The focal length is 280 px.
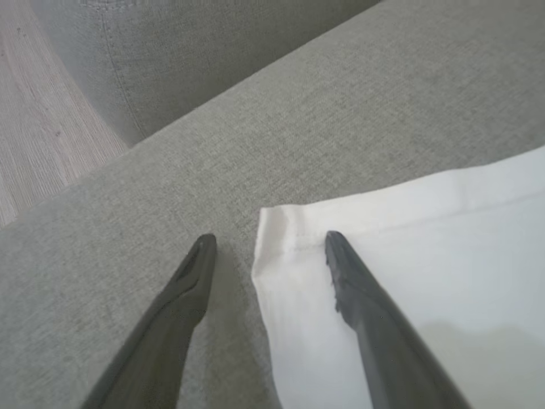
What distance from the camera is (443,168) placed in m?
0.11

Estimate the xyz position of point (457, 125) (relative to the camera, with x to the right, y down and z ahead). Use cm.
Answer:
(7.8, -3.3, 11.7)

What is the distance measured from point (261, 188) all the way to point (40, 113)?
68.1cm

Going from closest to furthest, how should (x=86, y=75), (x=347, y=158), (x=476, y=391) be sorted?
(x=476, y=391), (x=347, y=158), (x=86, y=75)

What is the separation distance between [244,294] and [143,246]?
0.05 m

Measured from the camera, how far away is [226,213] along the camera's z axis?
0.11 m

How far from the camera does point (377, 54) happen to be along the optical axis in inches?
5.71

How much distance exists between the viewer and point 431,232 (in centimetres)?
10.0

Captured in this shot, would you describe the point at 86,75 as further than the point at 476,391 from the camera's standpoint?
Yes

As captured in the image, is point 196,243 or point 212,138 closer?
point 196,243

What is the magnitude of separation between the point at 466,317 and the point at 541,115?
0.312ft

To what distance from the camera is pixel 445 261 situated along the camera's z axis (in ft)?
0.31

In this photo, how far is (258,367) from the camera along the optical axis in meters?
0.09

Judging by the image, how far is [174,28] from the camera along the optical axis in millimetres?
228

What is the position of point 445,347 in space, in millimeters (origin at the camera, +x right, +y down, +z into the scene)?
(55, 45, 84)

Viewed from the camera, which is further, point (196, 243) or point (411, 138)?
point (411, 138)

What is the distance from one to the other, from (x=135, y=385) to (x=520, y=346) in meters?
0.11

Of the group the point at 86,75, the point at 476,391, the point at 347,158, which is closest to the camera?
the point at 476,391

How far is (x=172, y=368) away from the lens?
64 mm

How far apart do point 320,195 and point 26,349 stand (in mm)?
128

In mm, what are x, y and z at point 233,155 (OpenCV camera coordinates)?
(-18, -22, 127)

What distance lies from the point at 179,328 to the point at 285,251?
46mm

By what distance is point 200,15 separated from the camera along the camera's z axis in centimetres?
23.0
